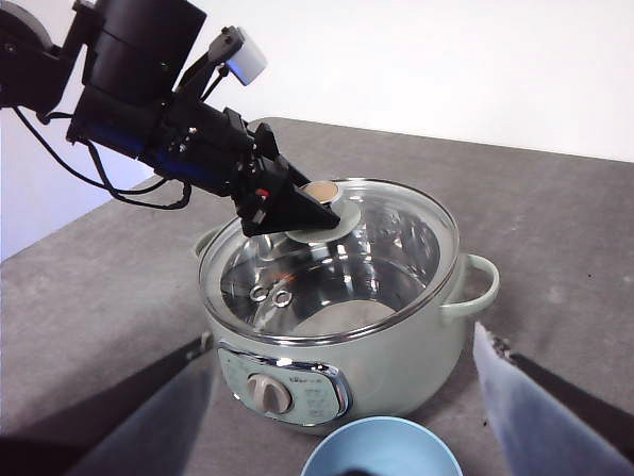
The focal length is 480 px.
Must the end effector translate rightward to align with the lid seen at x=301, y=286? Return a boolean.
False
By how much should the gripper move forward to bring its tips level with the lid seen at x=301, y=286 in m? Digits only.
0.356
